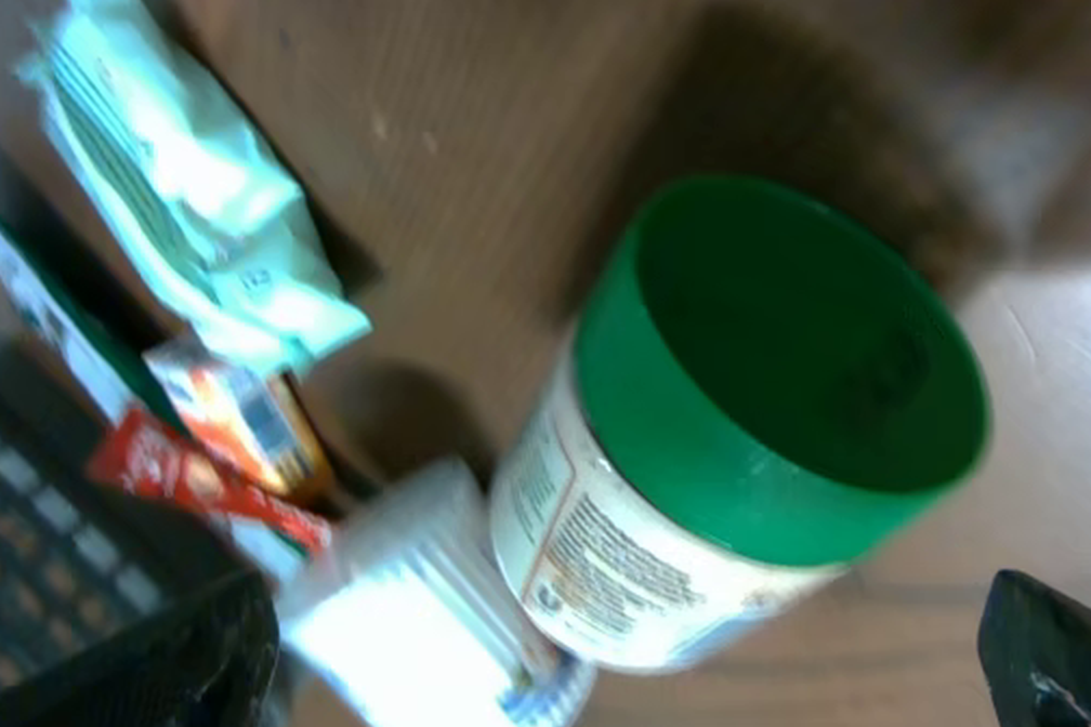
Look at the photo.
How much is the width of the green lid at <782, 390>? 57 millimeters
